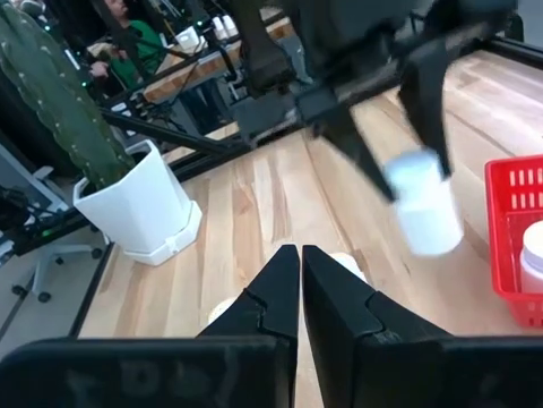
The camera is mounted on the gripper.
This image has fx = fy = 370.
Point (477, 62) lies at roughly 0.611 metres from the camera.
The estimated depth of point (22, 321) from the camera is 2.254 metres.
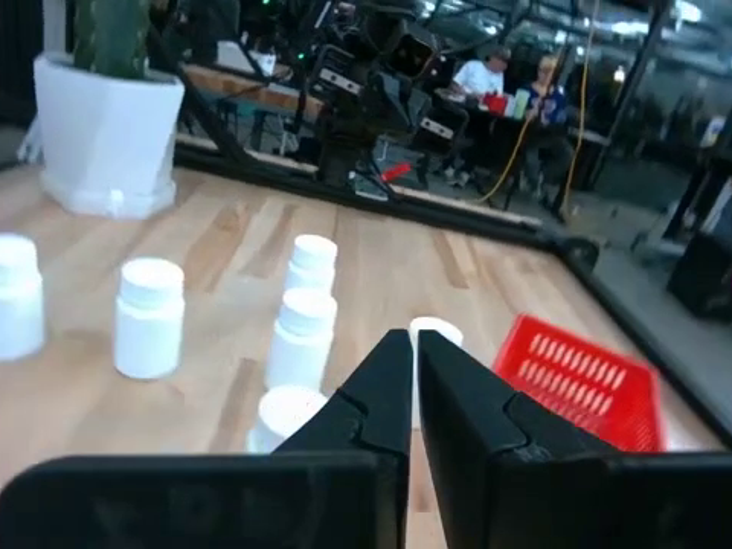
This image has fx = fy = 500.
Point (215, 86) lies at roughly 1.648 metres from the camera.
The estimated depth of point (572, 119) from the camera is 4.400 metres.
